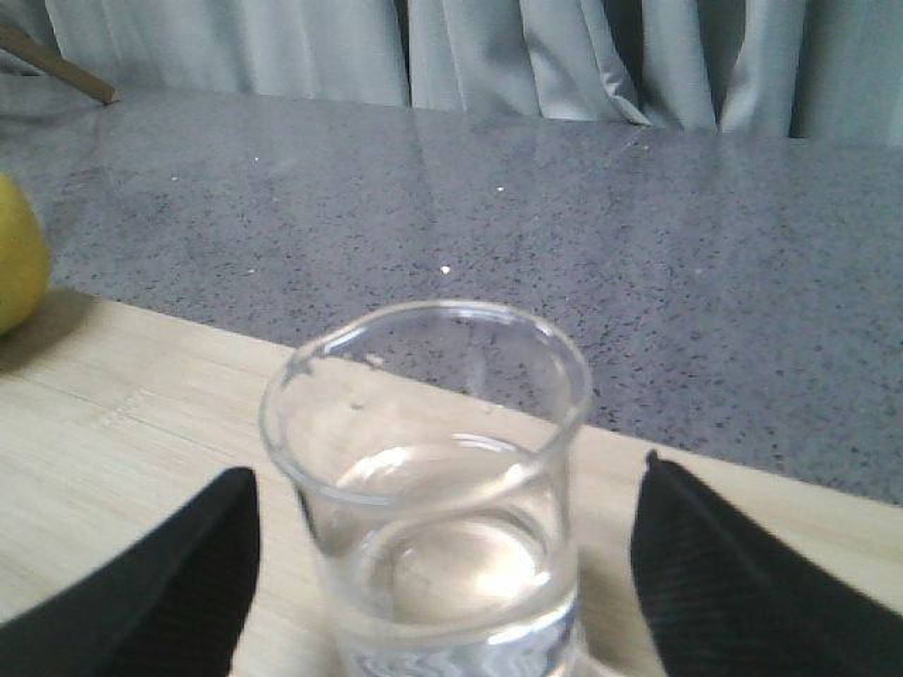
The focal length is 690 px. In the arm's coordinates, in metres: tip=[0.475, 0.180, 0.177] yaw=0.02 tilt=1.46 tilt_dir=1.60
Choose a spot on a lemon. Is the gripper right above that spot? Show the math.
Lemon: pixel (23, 246)
Spot straight below the gripper: (479, 643)
Gap right in the image ≈ -0.145 m
Gap up in the image ≈ 0.138 m
Image right, in the arm's axes = (cos(yaw), sin(yaw)) = (cos(0.02), sin(0.02)) = (1.000, 0.020)
Image up, in the arm's axes = (-sin(yaw), cos(yaw)) = (-0.020, 1.000)
Move = gap right · image right + gap up · image up = -0.145 · (1.000, 0.020) + 0.138 · (-0.020, 1.000) = (-0.148, 0.135) m
Goal = tip + move = (0.475, 0.180) + (-0.148, 0.135) = (0.327, 0.315) m
Distance to move = √((-0.148)² + 0.135²) = 0.200 m
Lined up (within 0.02 m)? 0.200 ≥ 0.02, so no
